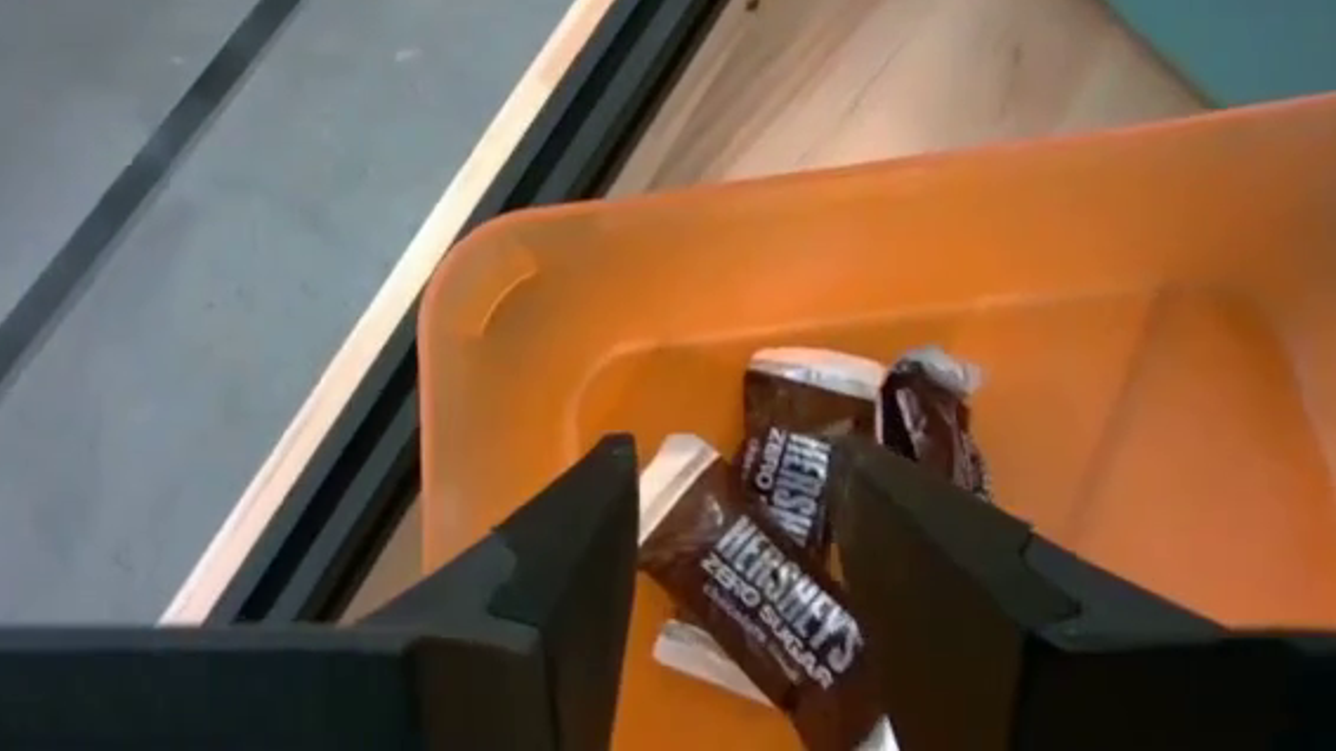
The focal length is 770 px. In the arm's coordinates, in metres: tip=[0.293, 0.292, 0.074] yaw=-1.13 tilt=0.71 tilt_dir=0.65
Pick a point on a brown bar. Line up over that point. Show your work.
Brown bar: at (768, 593)
Where the gripper would land: (763, 509)
Error right in the image ≈ 0.000 m
Error up in the image ≈ -0.017 m
Image right, in the arm's axes = (cos(yaw), sin(yaw)) = (cos(-1.13), sin(-1.13)) = (0.427, -0.904)
Image up, in the arm's axes = (-sin(yaw), cos(yaw)) = (0.904, 0.427)
Move = error right × image right + error up × image up = 0.000 × (0.427, -0.904) + (-0.017) × (0.904, 0.427) = (-0.015, -0.007) m
New position = tip + move = (0.293, 0.292) + (-0.015, -0.007) = (0.278, 0.285) m
Distance to move = √((-0.015)² + (-0.007)²) = 0.017 m
Lined up before the move (within 0.02 m)? 0.017 < 0.02, so yes
